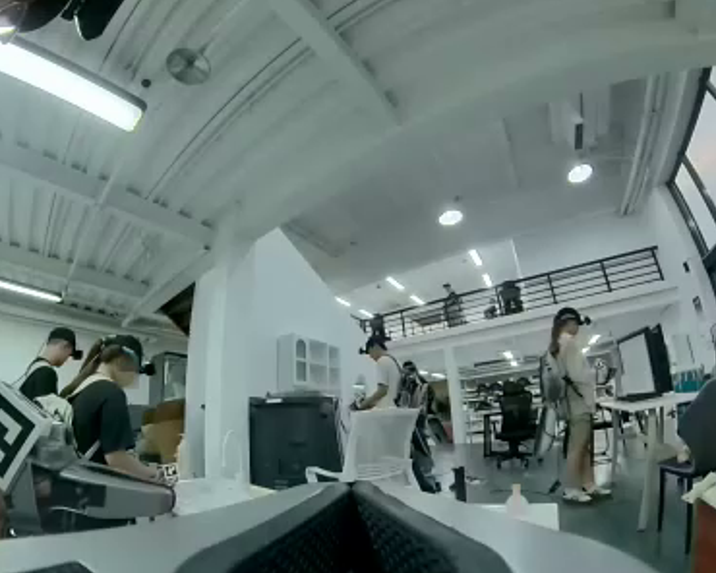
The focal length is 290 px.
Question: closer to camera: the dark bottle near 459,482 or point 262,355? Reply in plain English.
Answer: For the dark bottle near 459,482 versus point 262,355, closer to the camera is the dark bottle near 459,482.

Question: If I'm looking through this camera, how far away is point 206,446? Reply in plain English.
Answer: The distance from the camera to point 206,446 is 1.75 m.

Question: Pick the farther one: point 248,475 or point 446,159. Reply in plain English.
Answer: Between point 248,475 and point 446,159, the more distant from the lens is point 446,159.

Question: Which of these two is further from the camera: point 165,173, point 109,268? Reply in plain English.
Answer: Comparing point 165,173 with point 109,268, the object at greater depth is point 109,268.

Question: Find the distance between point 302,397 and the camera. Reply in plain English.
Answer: The z-distance from the camera to point 302,397 is 1.90 m.

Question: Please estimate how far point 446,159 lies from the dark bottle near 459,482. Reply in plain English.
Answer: The distance separating point 446,159 and the dark bottle near 459,482 is roughly 6.20 m.

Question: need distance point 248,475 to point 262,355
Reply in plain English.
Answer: The distance separating point 248,475 and point 262,355 is roughly 1.70 m.

